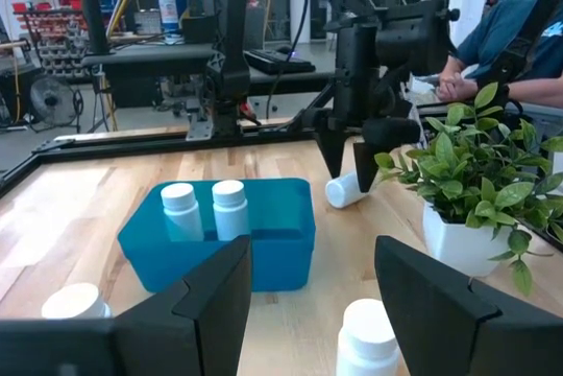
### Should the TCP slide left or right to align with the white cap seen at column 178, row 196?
Left.

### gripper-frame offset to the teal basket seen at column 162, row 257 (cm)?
Left 12.3 cm, down 10.7 cm and forward 17.4 cm.

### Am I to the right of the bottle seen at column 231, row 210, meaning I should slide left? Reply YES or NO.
YES.

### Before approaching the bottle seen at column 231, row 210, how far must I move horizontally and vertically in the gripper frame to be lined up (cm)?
Left 6.9 cm and down 9.3 cm.

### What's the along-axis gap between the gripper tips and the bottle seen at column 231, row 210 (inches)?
9.8 in.

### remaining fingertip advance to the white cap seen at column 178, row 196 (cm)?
24.5 cm.

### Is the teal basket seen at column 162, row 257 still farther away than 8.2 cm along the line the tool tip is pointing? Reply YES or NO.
YES.

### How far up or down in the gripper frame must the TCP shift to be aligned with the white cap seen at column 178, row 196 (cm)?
Down 7.5 cm.

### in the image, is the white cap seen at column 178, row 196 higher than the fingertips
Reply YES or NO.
YES.

